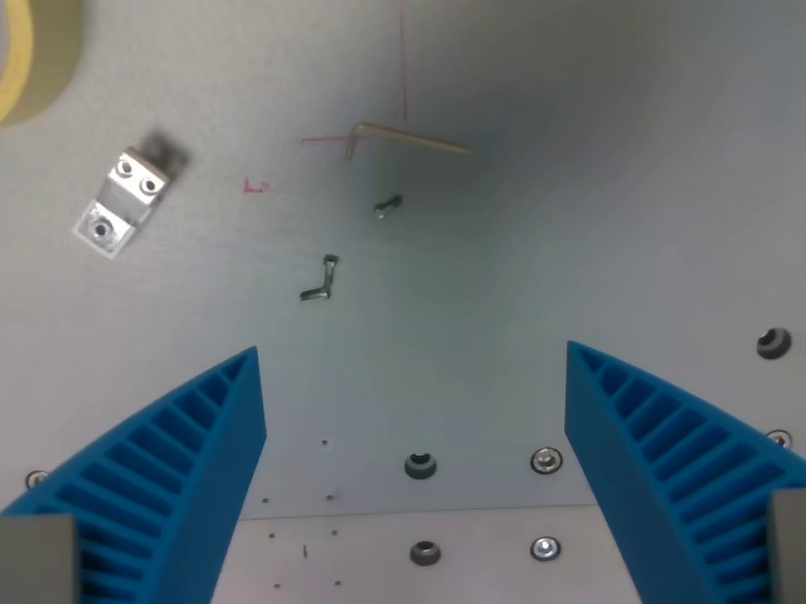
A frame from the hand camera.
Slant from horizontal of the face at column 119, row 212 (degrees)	13 deg
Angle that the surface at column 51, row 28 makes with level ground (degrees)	90 deg
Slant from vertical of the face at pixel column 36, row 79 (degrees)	1 deg
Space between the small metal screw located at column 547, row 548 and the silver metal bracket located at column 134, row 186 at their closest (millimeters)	276mm
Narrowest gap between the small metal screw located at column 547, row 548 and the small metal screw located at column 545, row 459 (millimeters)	41mm
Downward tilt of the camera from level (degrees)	68 deg
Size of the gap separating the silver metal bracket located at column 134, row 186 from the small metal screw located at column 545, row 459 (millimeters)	237mm
